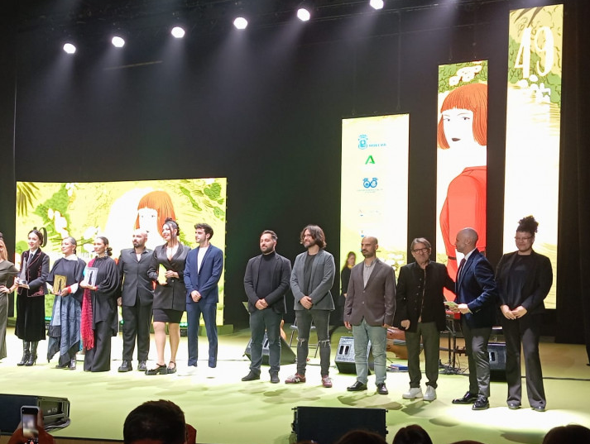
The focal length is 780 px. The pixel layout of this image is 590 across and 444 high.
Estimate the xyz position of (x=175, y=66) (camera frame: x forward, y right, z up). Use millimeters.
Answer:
(13580, -2072, 2693)

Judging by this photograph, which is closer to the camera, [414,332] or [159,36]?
[414,332]

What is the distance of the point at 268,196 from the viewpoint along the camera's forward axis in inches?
511

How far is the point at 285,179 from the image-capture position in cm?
1289

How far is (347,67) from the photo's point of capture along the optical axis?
40.8 feet

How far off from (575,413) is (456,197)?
5380mm

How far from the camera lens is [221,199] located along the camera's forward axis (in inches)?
512

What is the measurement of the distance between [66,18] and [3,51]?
1.20 meters

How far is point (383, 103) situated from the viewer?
39.8ft

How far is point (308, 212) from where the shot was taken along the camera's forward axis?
1273 cm

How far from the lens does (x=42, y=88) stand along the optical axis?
47.2ft

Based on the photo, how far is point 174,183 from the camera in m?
13.2

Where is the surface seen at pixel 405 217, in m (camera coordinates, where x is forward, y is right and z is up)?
(11.67, 1.61, 0.05)

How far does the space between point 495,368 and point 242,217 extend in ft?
20.8

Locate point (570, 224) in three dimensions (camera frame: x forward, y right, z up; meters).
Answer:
(11.18, 3.80, -0.05)

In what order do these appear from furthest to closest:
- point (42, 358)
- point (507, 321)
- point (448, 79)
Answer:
point (448, 79)
point (42, 358)
point (507, 321)

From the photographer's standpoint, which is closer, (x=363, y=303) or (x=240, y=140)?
(x=363, y=303)

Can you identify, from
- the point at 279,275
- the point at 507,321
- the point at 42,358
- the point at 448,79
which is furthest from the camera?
the point at 448,79

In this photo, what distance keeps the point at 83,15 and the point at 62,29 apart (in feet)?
1.97

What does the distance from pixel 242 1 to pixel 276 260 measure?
17.9 feet

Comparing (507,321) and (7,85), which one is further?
(7,85)

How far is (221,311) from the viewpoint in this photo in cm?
1317

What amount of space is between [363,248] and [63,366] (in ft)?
12.2
